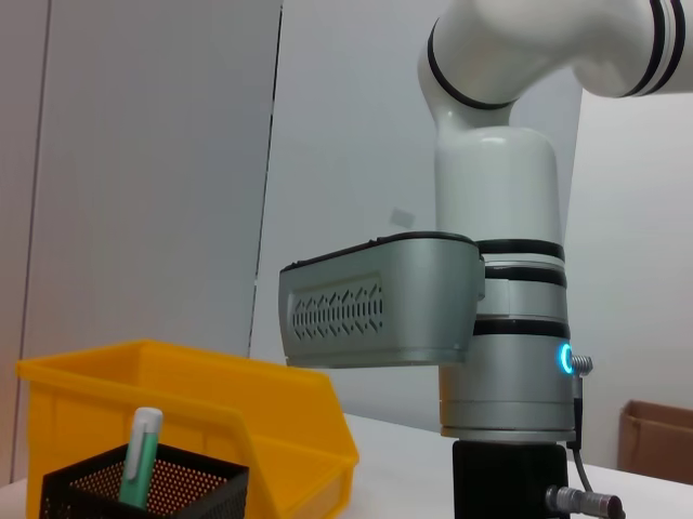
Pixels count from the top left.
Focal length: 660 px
If you stretched a string from point (550,132) straight to point (665,276), how long would it be? (Unit: meters)
1.93 meters
Would point (550,132) be more than 1 meter from the camera in this shot?
nope
How far are point (291,391) and point (613,298) from each other? (Unit: meters)
2.27 meters
How far is it from point (633,227) over to the yellow bin located at (218,423)? (Unit: meters)
2.40 meters
